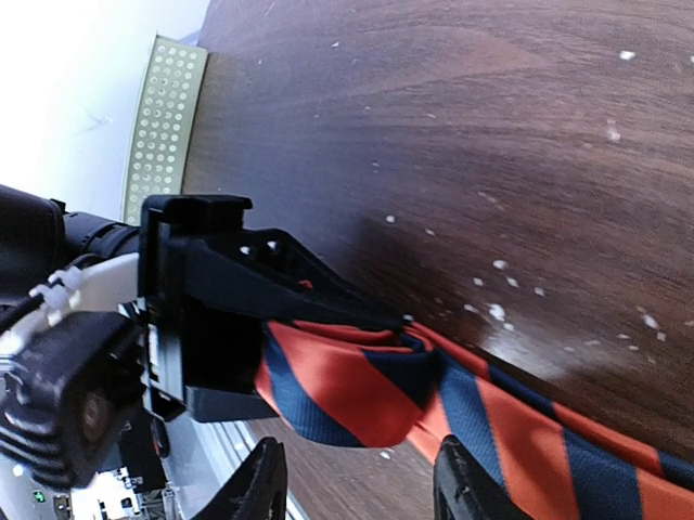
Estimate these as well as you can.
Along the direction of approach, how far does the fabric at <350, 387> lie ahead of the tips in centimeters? 2.2
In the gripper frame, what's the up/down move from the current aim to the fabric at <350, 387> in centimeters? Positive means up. 0.6
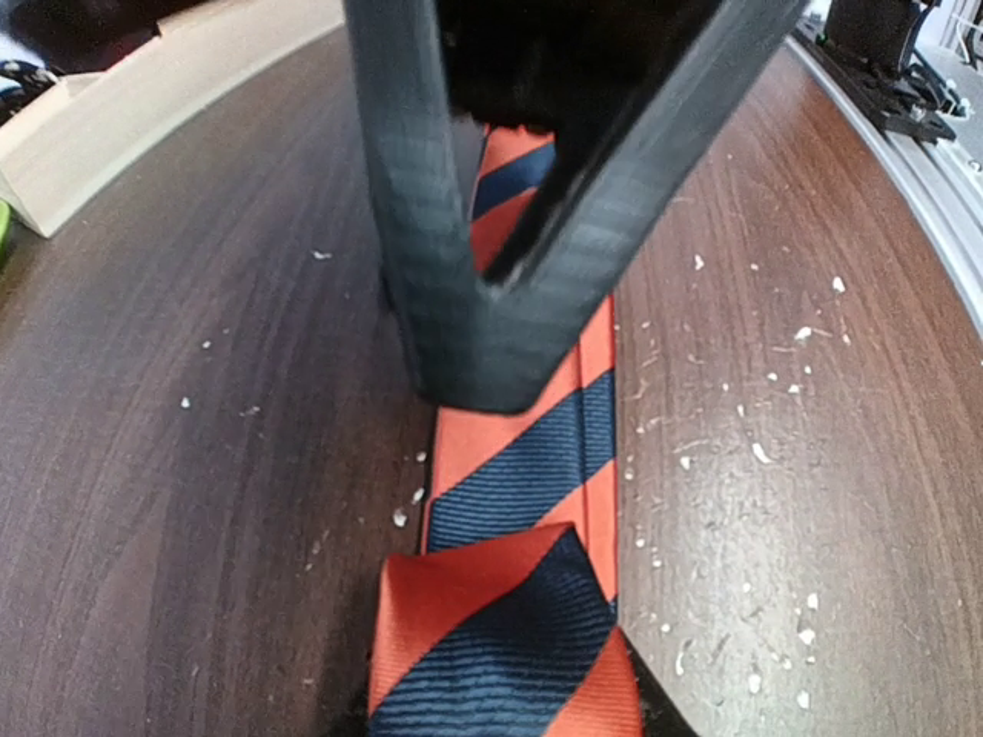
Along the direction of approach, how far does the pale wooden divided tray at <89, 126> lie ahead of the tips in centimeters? 16.5
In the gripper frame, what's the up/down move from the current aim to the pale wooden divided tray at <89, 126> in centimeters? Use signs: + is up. 13.3
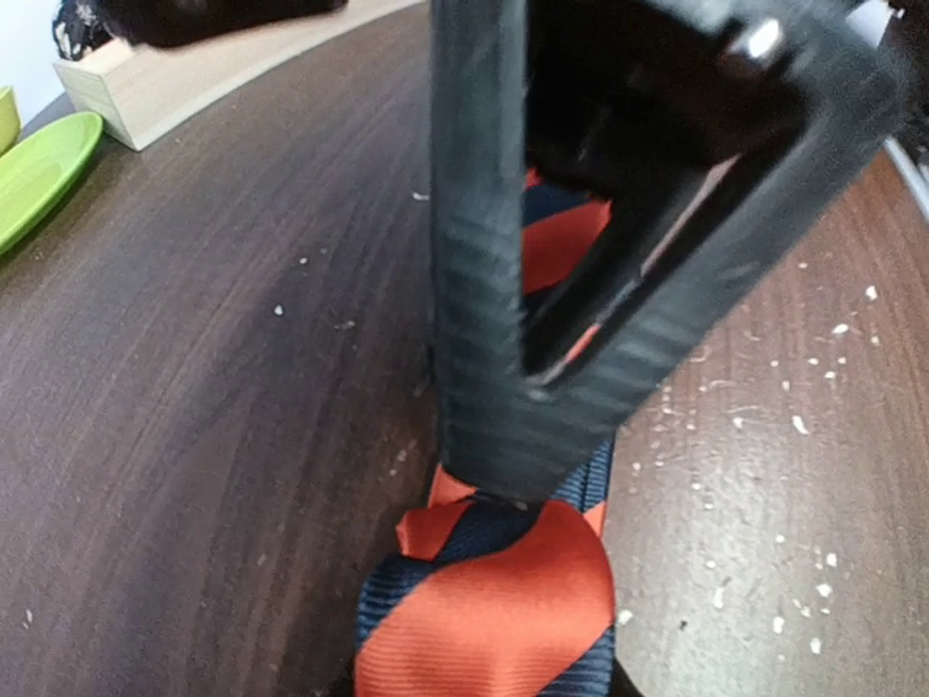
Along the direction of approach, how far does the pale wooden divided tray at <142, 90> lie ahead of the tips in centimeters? 17.6
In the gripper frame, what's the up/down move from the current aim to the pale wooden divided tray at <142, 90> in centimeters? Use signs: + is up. 14.2
